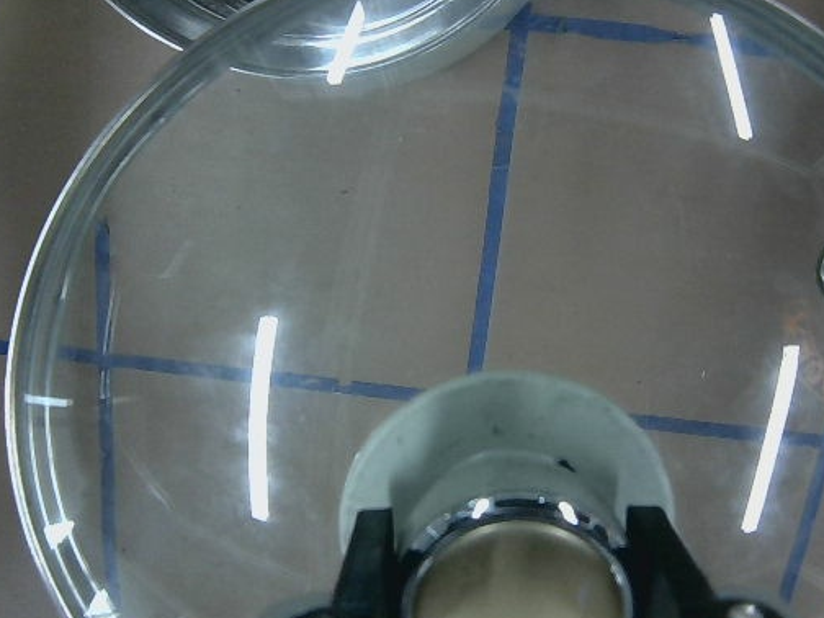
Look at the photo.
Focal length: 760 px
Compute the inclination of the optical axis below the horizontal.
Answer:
Around 71°.
